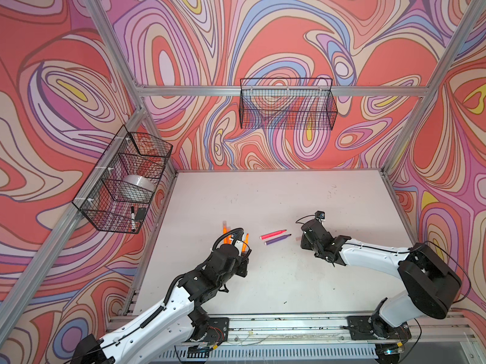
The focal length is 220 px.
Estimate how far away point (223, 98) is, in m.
0.972
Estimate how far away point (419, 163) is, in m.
1.035
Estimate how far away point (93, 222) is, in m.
0.657
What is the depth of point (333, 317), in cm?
78.4
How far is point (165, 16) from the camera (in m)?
0.753
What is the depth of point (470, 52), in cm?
76.2
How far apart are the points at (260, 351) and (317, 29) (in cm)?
111.1
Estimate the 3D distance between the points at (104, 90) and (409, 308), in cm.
112.7
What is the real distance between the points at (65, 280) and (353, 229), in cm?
102.1
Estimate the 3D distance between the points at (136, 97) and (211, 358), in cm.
100.6
